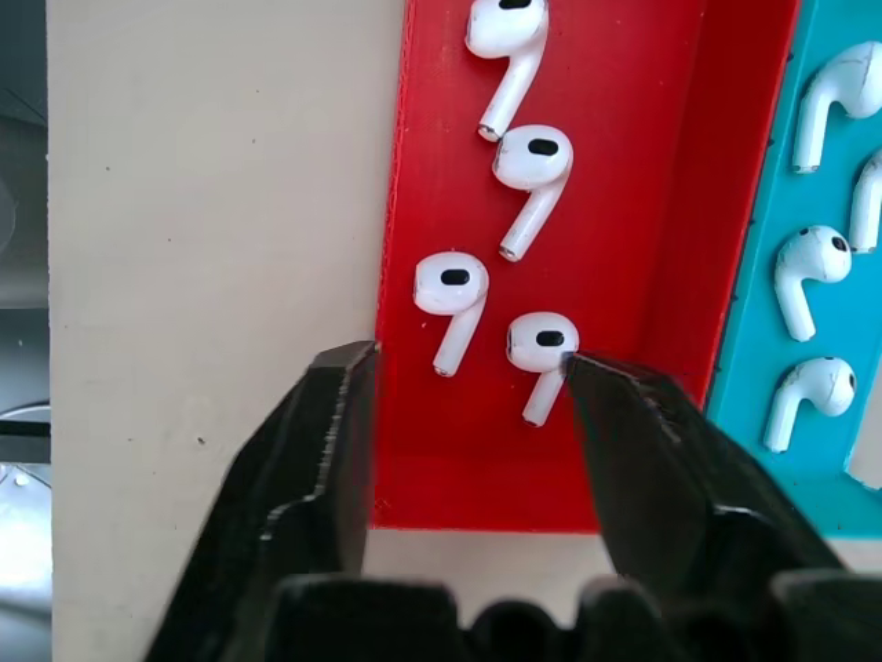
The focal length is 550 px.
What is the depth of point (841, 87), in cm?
12.9
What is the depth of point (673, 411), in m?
0.07
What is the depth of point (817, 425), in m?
0.16
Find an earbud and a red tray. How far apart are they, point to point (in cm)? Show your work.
Earbud: at (506, 28), depth ≈ 11.4 cm
Red tray: at (659, 90), depth ≈ 13.2 cm
Offset in the image plane ≈ 4.0 cm
Depth offset = 13.2 - 11.4 = 1.8 cm
Total distance = √(offset in the image plane² + depth offset²) = √(4.0² + 1.8²) = 4.4 cm
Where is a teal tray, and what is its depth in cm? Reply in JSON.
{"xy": [758, 355], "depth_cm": 14.9}
